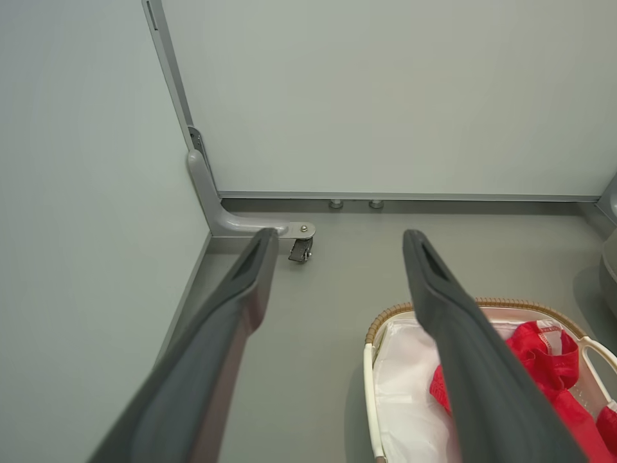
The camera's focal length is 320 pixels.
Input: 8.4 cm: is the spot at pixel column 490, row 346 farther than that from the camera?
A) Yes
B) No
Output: B)
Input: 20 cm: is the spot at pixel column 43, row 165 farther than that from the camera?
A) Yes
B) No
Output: A)
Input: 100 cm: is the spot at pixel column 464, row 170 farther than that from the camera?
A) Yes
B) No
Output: B)
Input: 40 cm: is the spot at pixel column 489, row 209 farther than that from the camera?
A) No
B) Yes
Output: B)
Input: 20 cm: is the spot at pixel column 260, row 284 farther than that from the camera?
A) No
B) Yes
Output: A)
